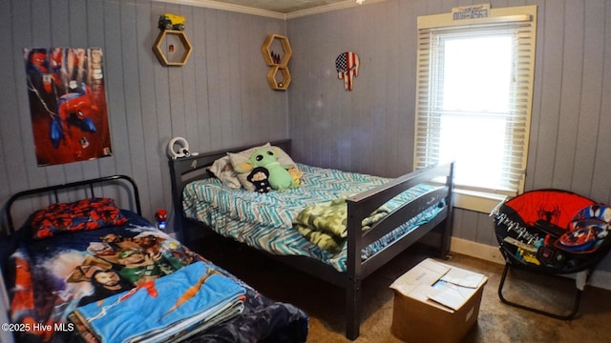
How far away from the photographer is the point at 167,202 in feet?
11.2

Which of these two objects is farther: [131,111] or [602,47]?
[131,111]

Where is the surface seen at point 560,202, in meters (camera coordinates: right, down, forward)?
(1.74, 0.21, 2.71)

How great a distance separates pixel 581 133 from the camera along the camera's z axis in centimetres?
263

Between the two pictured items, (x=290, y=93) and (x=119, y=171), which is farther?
(x=290, y=93)

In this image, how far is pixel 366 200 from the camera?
213cm

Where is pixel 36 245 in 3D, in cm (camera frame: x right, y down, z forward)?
(-159, 44, 236)

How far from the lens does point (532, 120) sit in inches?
110

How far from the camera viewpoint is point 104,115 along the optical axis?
2.97 meters

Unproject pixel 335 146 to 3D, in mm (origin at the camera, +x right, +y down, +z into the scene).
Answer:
(297, -250, 3936)

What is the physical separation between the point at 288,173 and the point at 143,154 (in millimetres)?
1186

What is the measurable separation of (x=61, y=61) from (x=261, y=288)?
2087 mm

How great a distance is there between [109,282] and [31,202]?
4.12ft

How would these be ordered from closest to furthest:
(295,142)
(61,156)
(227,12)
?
(61,156)
(227,12)
(295,142)

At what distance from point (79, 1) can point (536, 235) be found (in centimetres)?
348

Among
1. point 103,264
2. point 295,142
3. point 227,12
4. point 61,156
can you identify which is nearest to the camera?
point 103,264

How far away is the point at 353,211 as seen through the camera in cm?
208

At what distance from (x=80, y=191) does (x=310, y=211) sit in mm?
1794

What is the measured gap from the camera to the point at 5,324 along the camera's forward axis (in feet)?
3.65

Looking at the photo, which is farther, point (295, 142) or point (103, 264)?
point (295, 142)

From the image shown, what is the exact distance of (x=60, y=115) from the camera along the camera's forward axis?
2770 mm

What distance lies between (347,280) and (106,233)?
1548mm

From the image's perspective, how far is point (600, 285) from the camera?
270 centimetres
